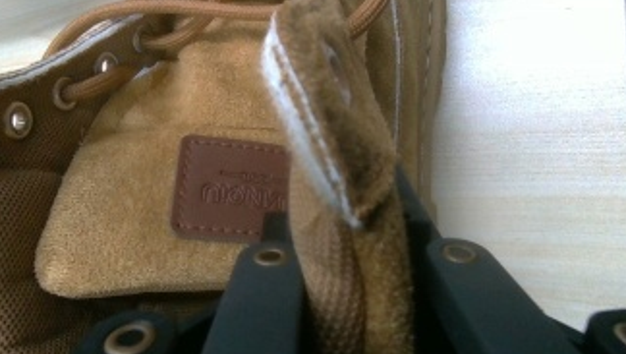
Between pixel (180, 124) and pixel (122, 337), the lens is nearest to pixel (122, 337).
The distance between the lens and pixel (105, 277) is 10 cm.
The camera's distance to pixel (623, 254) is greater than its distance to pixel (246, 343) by 10 cm.
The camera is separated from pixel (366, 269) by 7 cm.
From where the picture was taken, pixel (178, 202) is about 12 cm away.
